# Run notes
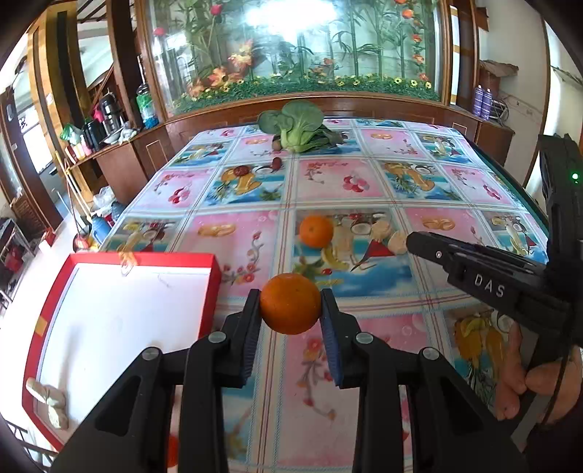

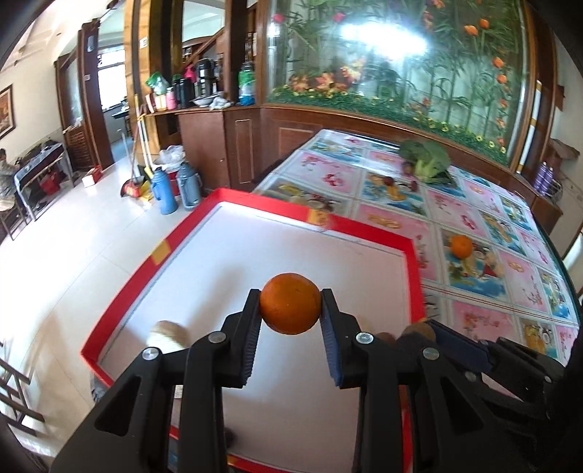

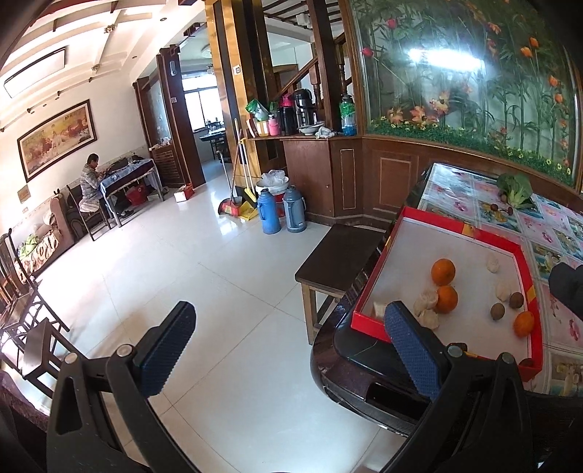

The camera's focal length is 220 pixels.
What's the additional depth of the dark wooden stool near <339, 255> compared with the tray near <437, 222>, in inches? 16.8
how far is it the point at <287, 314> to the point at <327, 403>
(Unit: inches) 21.1
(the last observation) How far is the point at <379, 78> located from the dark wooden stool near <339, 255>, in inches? 51.1
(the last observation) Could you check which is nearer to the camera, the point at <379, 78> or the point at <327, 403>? point at <327, 403>
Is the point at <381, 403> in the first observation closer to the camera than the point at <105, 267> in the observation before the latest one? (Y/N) Y.
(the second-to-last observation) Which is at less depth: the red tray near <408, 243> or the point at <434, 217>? red tray near <408, 243>
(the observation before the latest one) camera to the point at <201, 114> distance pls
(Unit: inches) 49.0
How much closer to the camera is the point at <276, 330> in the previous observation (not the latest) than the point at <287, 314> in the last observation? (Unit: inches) 41.6
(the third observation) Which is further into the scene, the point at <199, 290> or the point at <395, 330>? point at <199, 290>
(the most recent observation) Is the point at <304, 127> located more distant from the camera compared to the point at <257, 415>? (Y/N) Y.
